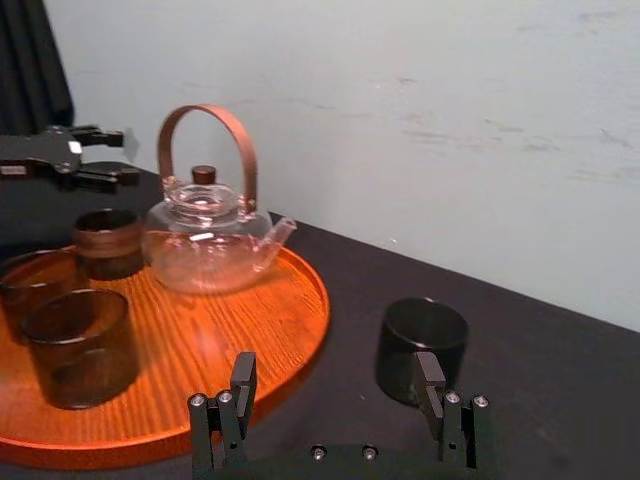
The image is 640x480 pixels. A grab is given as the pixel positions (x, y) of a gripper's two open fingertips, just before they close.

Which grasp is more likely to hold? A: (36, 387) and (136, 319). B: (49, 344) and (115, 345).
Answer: A

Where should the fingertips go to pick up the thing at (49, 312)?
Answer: [[8, 366], [147, 326]]

